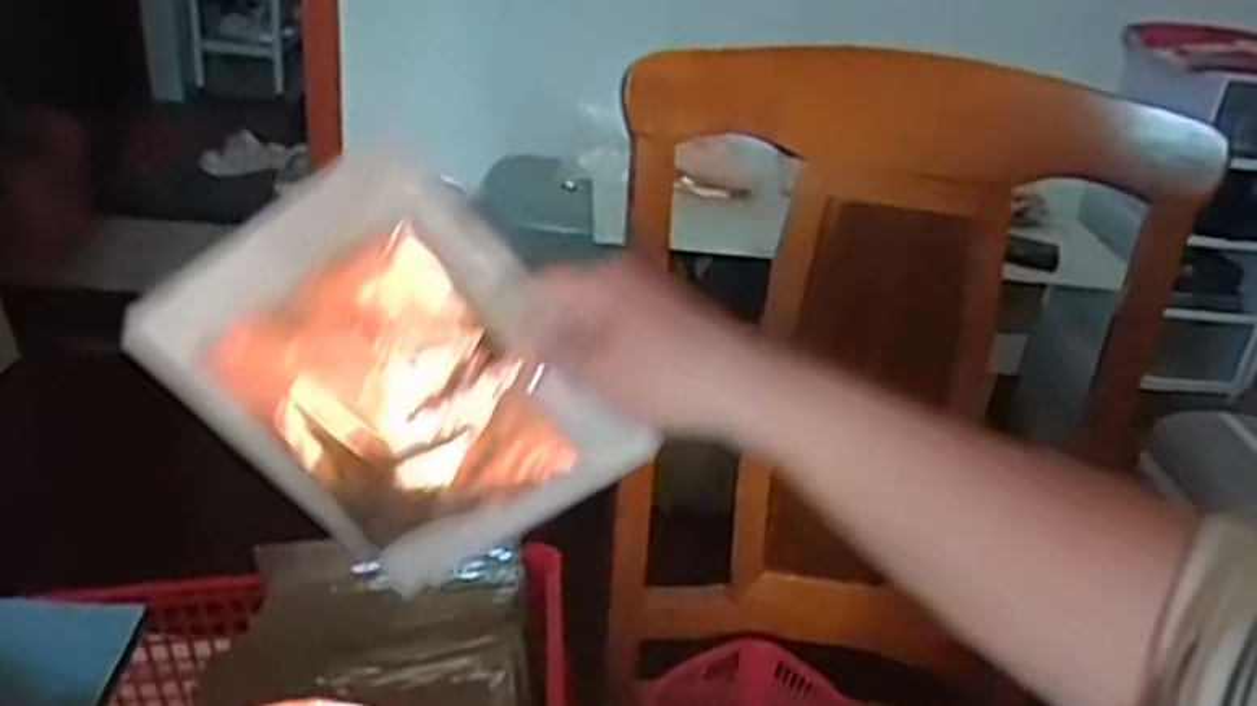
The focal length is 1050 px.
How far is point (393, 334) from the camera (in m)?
0.489
